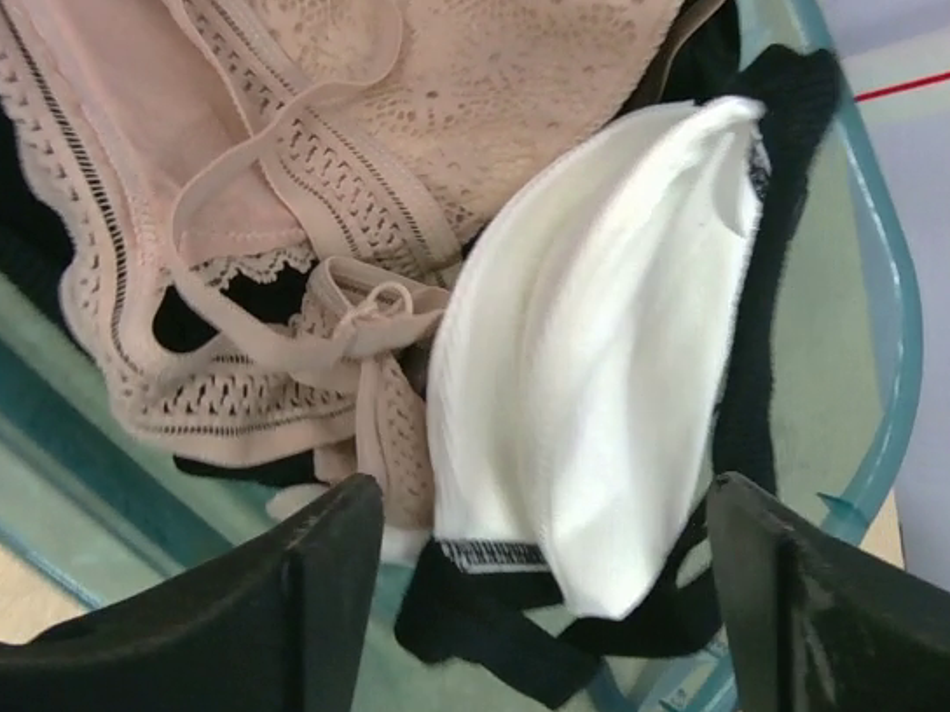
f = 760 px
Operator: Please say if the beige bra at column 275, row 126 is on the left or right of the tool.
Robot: left
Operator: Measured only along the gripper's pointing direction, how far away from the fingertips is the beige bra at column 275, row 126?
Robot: about 6.0 cm
